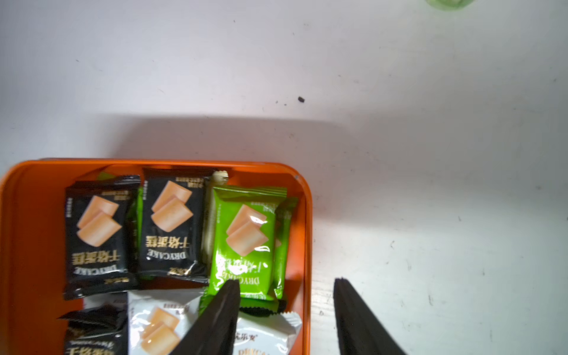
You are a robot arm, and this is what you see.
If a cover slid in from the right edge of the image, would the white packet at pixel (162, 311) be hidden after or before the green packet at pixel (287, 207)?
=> After
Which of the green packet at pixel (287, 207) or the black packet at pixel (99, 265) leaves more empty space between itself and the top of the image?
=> The black packet
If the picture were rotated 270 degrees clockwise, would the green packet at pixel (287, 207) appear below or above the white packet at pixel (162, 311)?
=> Above
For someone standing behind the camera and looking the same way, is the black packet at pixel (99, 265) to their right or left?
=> Left
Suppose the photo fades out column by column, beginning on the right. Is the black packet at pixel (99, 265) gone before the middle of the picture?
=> No
